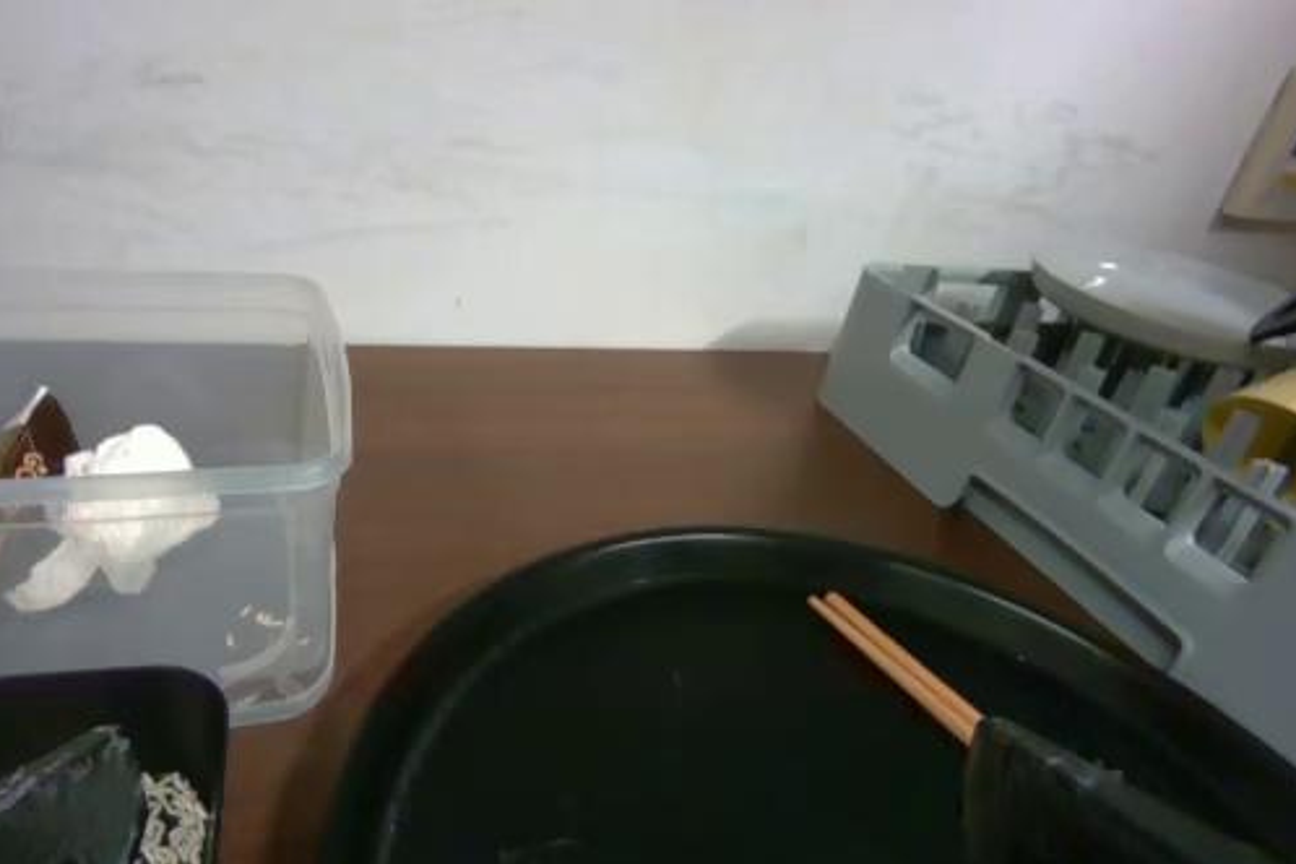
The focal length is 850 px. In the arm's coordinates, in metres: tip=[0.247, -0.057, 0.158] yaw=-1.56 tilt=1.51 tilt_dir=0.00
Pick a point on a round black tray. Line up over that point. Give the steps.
Round black tray: pixel (646, 766)
Spot straight below the gripper: below the picture
Gap right in the picture ≈ 0.056 m
Gap up in the picture ≈ 0.153 m
Picture right, in the arm's axes = (cos(yaw), sin(yaw)) = (cos(-1.56), sin(-1.56)) = (0.011, -1.000)
Picture up, in the arm's axes = (-sin(yaw), cos(yaw)) = (1.000, 0.011)
Move = gap right × picture right + gap up × picture up = 0.056 × (0.011, -1.000) + 0.153 × (1.000, 0.011) = (0.154, -0.054) m
New position = tip + move = (0.247, -0.057) + (0.154, -0.054) = (0.401, -0.111) m
Distance to move = √(0.154² + (-0.054)²) = 0.163 m
Lined up before moving (within 0.02 m)? 0.163 ≥ 0.02, so no
